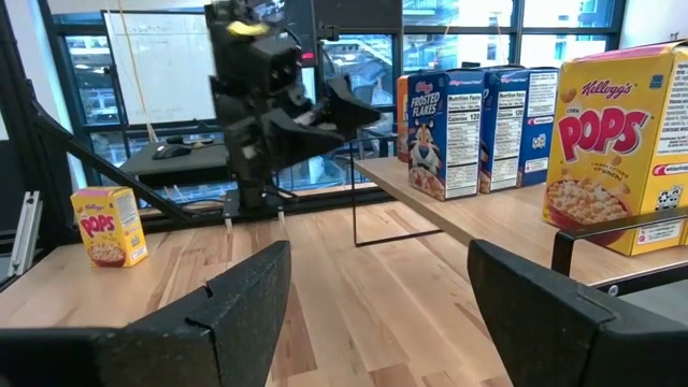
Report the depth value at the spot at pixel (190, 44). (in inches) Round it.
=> The spot at pixel (190, 44) lies at roughly 112 inches from the camera.
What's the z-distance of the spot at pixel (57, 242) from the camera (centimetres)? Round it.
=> Along the camera's viewing axis, the spot at pixel (57, 242) is 64 centimetres out.
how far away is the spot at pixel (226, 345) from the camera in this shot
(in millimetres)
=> From where the picture was taken, the spot at pixel (226, 345) is about 64 millimetres away.
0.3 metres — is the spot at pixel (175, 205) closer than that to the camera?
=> No.
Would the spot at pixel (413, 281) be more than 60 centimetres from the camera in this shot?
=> No.
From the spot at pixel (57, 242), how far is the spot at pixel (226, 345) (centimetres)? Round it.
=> The estimated distance from the spot at pixel (226, 345) to the spot at pixel (57, 242) is 78 centimetres.
